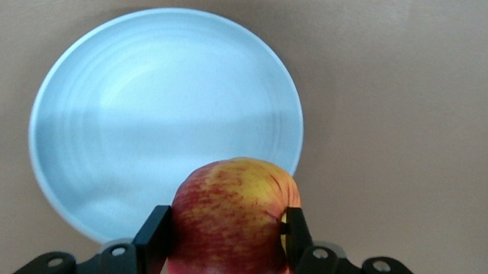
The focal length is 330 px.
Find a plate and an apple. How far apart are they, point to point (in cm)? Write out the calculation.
Plate: at (166, 92), depth: about 25.1 cm
Apple: at (225, 260), depth: about 13.2 cm
Offset across the image: about 9.3 cm
Depth offset = 25.1 - 13.2 = 11.9 cm
Total distance = sqrt(offset across the image^2 + depth offset^2) = sqrt(9.3^2 + 11.9^2) = 15.1 cm
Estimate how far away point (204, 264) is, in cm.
13.4
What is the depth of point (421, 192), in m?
0.364
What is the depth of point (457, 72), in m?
0.321
